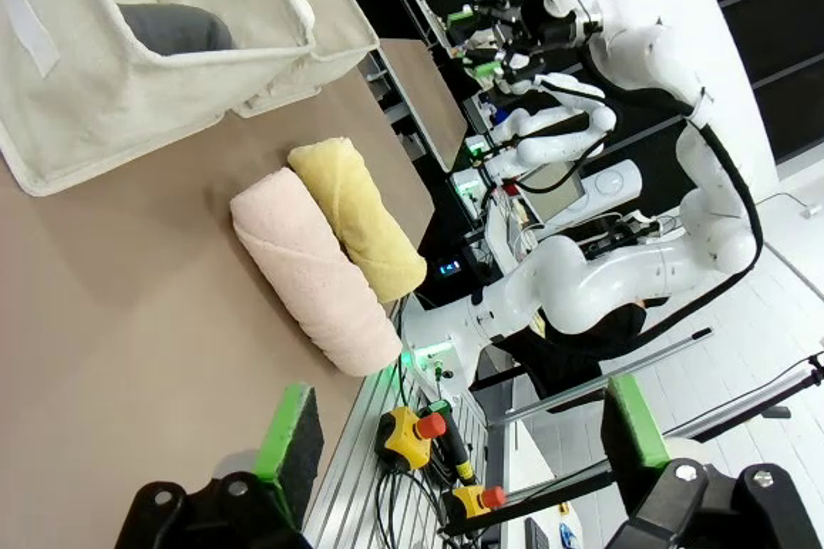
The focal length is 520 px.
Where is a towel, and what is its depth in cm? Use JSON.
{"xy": [282, 228], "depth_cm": 43.3}
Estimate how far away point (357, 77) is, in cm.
101.0
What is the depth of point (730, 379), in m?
2.890
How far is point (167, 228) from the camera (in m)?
0.368
